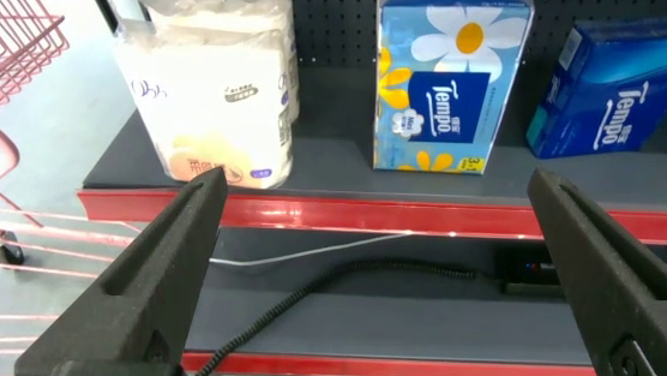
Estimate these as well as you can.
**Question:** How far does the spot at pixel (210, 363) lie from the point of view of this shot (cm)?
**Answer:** 72.0 centimeters.

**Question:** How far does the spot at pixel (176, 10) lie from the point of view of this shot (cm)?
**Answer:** 43.9 centimeters.

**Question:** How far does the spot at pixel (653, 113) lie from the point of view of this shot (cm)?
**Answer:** 45.7 centimeters.

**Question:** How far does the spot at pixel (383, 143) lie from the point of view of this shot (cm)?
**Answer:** 45.0 centimeters.

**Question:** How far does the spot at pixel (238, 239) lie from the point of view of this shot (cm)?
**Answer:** 91.7 centimeters.

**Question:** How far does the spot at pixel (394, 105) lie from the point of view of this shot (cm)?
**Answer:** 41.3 centimeters.

